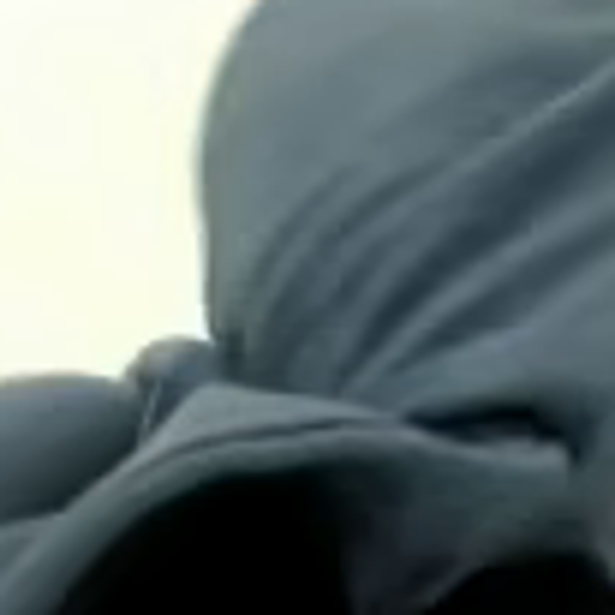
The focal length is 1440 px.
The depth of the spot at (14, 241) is 723 mm.
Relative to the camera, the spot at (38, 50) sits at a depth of 772 mm.
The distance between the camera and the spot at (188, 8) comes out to 808 mm.
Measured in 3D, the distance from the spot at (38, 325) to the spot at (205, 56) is 188 mm.
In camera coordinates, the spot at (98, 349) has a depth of 708 mm.
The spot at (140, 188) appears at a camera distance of 753 mm.
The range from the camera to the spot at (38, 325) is 705 mm.
